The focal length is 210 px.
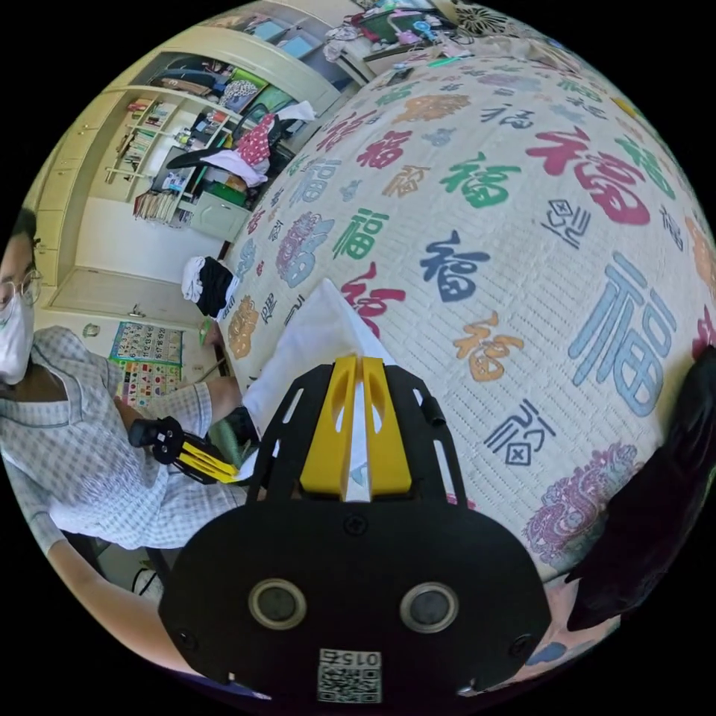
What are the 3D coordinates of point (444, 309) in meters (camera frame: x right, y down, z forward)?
(0.103, -0.062, 0.229)

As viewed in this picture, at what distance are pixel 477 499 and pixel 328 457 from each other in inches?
8.92

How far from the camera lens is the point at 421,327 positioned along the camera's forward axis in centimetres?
24.5

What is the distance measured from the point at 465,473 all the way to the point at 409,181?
1.397 feet

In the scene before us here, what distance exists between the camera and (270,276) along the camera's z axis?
48.8cm

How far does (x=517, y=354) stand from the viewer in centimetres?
17.9

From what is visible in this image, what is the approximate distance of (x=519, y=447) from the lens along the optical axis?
16.9 cm

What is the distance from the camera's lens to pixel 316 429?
0.076 meters

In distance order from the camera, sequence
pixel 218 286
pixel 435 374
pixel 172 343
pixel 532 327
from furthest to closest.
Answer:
pixel 172 343 > pixel 218 286 > pixel 435 374 > pixel 532 327

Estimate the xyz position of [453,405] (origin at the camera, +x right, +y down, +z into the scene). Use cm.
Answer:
(10.9, 4.8, 21.8)

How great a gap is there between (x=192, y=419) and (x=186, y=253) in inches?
92.24

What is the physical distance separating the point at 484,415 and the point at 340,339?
0.707 feet

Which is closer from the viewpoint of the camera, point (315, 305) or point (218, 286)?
point (315, 305)

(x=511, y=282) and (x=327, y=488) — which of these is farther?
(x=511, y=282)

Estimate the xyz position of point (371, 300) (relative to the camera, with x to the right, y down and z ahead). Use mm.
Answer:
(22, -87, 288)

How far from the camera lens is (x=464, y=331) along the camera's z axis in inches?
8.46

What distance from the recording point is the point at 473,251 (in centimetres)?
20.6

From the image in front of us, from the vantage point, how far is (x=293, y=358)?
37.9 cm

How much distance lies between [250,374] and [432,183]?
0.556m

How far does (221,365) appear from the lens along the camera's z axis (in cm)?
175.9

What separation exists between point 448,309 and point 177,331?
2.481 metres

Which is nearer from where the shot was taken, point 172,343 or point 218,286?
point 218,286

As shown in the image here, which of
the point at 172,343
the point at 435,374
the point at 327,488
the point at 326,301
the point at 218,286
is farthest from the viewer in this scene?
the point at 172,343
